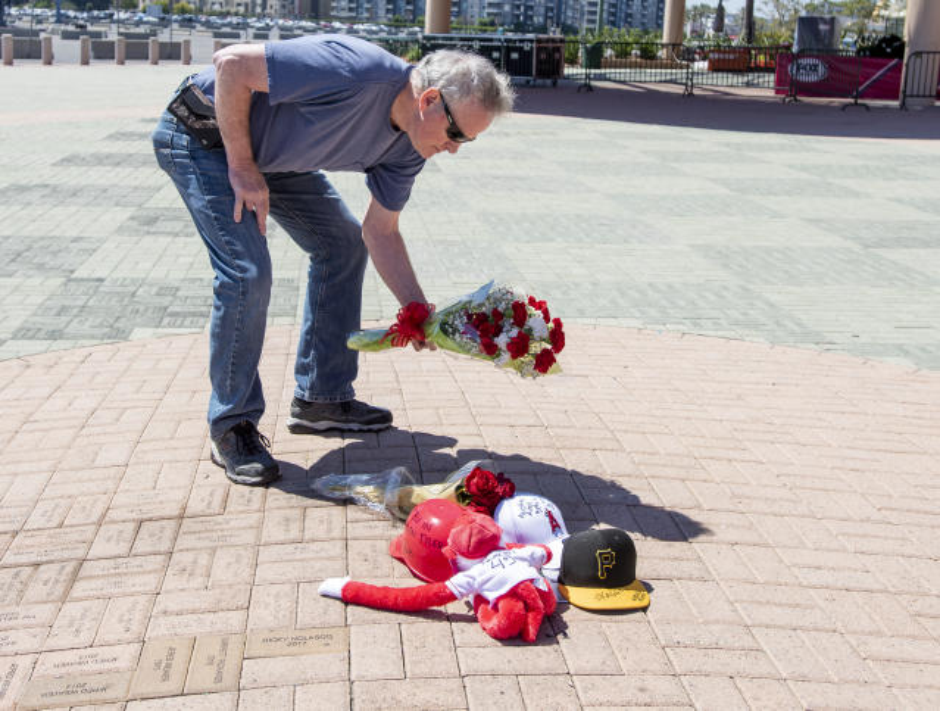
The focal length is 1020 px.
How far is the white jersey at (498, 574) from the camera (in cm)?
302.9
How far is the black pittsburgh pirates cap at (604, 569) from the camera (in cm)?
313.9
